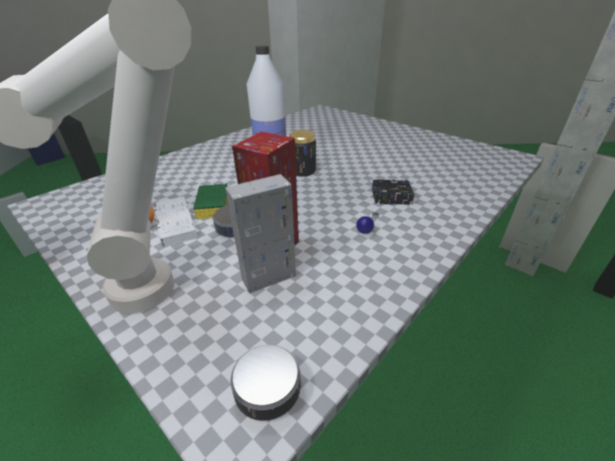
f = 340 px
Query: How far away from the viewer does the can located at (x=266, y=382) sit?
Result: 0.397m
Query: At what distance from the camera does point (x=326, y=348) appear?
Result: 0.474m
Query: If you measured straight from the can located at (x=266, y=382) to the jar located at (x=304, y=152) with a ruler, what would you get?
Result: 0.607m
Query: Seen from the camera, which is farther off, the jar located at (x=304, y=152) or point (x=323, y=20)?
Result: point (x=323, y=20)
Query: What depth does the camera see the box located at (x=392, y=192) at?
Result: 0.776m
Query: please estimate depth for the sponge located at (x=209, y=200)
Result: 0.755m
